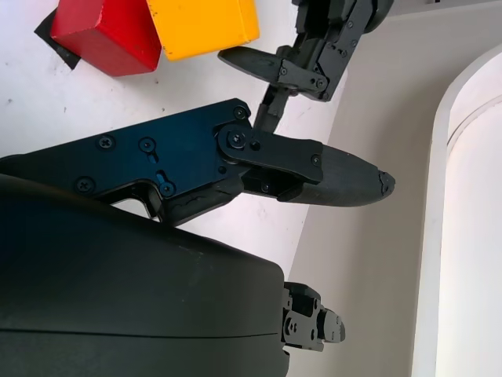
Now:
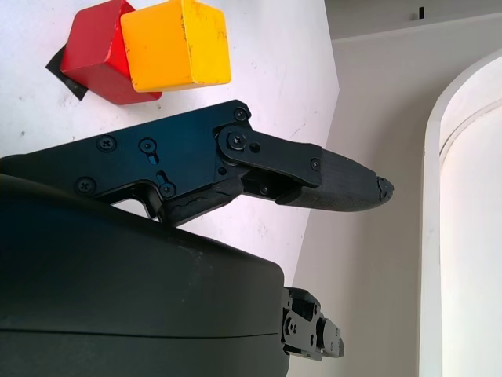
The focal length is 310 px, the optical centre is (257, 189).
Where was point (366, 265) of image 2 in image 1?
[366, 254]
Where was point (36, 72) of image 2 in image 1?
[24, 37]
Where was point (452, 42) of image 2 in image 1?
[467, 28]
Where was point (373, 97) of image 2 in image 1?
[382, 84]
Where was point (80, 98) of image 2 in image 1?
[72, 67]
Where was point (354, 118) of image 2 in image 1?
[362, 105]
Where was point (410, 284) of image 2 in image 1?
[409, 274]
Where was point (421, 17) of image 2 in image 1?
[437, 1]
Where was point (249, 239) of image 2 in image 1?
[248, 222]
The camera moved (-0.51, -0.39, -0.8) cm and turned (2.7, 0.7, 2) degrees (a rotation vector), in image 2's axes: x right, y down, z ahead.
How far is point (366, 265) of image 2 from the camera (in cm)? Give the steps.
Same point in image 1: (366, 254)
Lens distortion: small
Without the rotation = (366, 254) rotated by (-2.7, -0.7, -2) degrees = (365, 265)
Disparity in x = 365 - 366 = -1 px, too small to triangulate
Depth: about 82.2 cm
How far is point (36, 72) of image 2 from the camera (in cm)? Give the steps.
Same point in image 1: (24, 37)
Lens distortion: small
Without the rotation = (24, 37) rotated by (-2.7, -0.7, -2) degrees = (18, 62)
Disparity in x = 18 - 36 = -18 px
Pixels from centre = 18 - 257 = -239 px
Depth = (focal length * move right - pixels from centre * move ahead) / disparity = (310 * (-0.51) - (-239) * (-0.8)) / (-18) = (-158.1 - 191.2) / (-18) = -349.3 / (-18) = 19.4 cm
